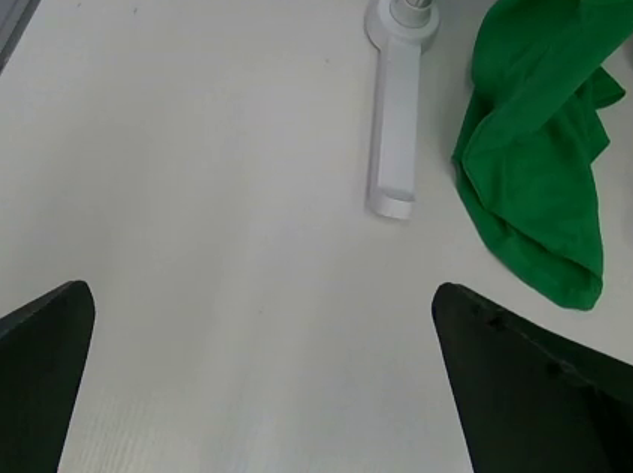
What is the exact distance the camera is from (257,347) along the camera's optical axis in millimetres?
412

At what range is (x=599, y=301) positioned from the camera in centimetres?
46.8

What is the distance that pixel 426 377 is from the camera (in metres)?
0.425

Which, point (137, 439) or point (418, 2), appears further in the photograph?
point (418, 2)

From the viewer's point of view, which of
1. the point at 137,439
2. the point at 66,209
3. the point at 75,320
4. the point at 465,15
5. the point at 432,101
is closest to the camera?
the point at 75,320

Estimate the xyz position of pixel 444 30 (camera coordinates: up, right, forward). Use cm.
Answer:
(18.6, 11.5, 53.3)

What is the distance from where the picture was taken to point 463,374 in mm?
136

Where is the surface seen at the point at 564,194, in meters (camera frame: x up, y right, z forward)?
(0.033, 0.195, 0.475)

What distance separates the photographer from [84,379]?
386mm

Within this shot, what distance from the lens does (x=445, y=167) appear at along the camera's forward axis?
1.593 feet

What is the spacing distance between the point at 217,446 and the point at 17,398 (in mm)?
304

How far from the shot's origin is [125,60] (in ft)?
1.543

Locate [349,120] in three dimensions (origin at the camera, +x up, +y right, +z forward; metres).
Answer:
(0.096, 0.027, 0.485)

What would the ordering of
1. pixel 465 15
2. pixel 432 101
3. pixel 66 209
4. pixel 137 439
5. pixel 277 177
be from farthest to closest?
1. pixel 465 15
2. pixel 432 101
3. pixel 277 177
4. pixel 66 209
5. pixel 137 439

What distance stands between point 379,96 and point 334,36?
0.247ft

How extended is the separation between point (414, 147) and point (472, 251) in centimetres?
9.3

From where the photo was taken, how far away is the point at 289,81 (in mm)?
488

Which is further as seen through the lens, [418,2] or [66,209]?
[418,2]

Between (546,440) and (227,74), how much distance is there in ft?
1.423

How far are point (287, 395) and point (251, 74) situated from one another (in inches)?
10.25

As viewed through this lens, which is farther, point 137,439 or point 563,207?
point 563,207

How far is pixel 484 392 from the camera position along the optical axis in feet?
0.406

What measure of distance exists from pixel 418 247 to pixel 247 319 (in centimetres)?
14.3
